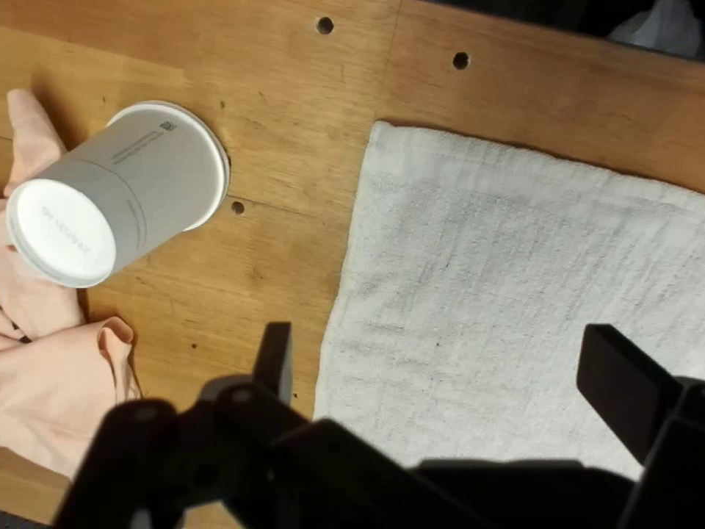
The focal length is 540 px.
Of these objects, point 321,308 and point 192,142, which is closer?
point 192,142

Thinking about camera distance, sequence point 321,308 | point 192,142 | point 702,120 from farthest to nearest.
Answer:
point 321,308 → point 192,142 → point 702,120

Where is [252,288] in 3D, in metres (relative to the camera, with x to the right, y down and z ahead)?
(-0.078, 0.019, 0.415)

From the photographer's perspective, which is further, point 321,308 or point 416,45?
point 321,308

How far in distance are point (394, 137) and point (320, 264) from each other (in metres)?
0.109

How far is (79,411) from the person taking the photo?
47.1cm

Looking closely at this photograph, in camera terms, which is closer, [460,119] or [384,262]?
[460,119]

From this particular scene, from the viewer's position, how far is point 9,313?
0.442 m

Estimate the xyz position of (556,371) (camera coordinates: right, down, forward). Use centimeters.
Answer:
(14.6, 7.7, 39.2)

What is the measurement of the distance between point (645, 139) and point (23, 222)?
34.8cm

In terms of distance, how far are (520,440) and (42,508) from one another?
525 mm

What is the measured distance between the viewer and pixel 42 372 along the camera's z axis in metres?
0.453

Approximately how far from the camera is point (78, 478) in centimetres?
8.9

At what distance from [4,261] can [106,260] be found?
198mm

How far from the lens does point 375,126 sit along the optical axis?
1.110ft

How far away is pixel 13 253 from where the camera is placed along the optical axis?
1.332 feet

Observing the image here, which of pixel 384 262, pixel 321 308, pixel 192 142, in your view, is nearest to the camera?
pixel 192 142

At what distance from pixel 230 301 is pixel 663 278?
30.3 centimetres

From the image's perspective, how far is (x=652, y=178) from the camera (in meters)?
0.324

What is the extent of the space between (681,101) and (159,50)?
0.311 meters

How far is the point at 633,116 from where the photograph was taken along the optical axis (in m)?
0.310

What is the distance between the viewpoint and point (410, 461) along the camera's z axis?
17.99 inches

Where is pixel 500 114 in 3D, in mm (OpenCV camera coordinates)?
(88, -89, 323)
